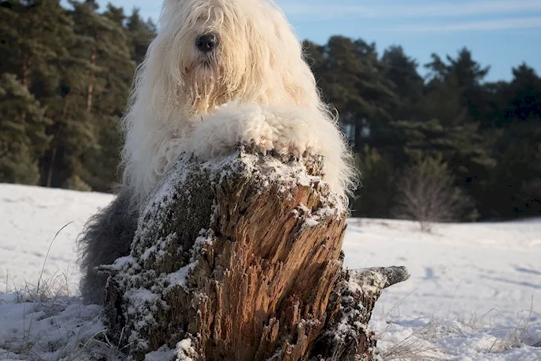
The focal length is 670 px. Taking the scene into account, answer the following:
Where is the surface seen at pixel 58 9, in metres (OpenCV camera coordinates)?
(-10.17, -8.20, 31.36)

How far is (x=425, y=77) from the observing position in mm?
45819

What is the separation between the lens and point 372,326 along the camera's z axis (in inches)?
167

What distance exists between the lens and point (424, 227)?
21156 mm

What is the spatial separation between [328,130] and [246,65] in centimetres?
76

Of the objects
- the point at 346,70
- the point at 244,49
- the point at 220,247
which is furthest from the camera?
the point at 346,70

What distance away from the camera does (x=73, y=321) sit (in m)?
3.33

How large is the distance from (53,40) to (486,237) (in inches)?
842

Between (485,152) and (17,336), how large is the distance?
3382 centimetres

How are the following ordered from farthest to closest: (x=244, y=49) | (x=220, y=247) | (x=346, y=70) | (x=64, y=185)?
(x=346, y=70) > (x=64, y=185) > (x=244, y=49) > (x=220, y=247)

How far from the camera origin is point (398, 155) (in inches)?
1435

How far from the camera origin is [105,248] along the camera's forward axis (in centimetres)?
346

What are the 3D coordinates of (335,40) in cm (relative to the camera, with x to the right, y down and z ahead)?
(357, -764, 3613)

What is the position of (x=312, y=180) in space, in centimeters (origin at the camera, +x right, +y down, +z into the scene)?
(17, 0, 261)

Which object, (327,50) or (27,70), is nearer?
(27,70)

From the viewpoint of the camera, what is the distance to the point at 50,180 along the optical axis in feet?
102

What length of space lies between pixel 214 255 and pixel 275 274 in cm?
25

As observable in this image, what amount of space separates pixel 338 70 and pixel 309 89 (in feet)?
109

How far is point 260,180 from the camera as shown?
2506 mm

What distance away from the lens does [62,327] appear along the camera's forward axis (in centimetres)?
321

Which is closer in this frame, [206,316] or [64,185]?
[206,316]

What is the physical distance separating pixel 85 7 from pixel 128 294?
109 ft

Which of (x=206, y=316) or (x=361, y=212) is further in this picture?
(x=361, y=212)
